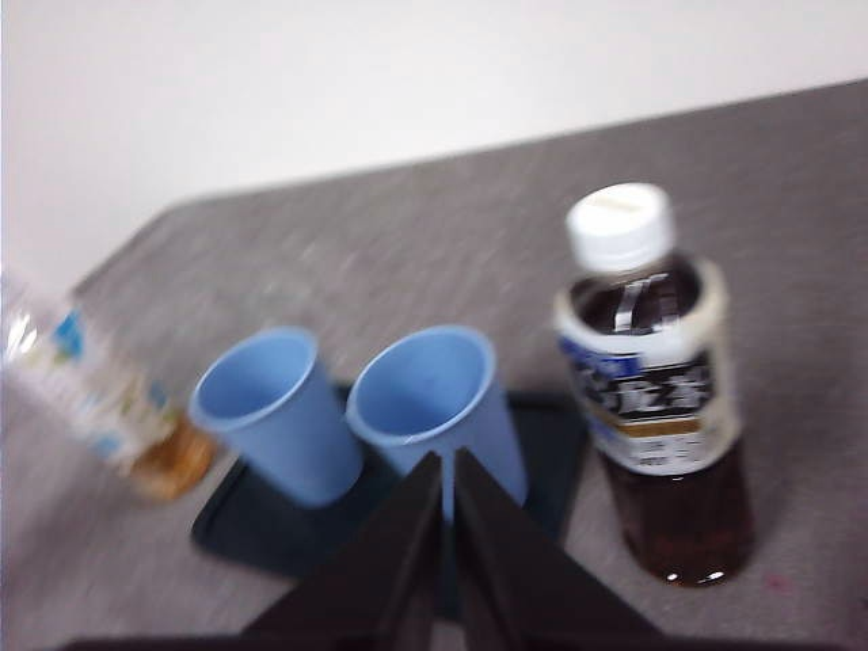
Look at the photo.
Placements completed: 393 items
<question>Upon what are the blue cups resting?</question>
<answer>A dark tray.</answer>
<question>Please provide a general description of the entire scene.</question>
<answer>Two light blue cups rest on a dark tray on a grey surface, with a labelled bottle on either side. The bottle on the right has a white cap and contains a dark liquid, while the one on the left is tilted and blurred. Dark gripper fingers extend into view from the bottom, and a pale area fills the background.</answer>
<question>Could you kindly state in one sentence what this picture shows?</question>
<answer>The picture shows a robotic gripper facing a pair of blue cups on a dark tray, with bottled drinks nearby.</answer>
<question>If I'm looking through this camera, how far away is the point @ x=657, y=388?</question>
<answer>Looks like 0.228 metres.</answer>
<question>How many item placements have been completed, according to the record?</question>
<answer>A total of 393 items have been placed.</answer>
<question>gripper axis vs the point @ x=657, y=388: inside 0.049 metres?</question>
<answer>No.</answer>
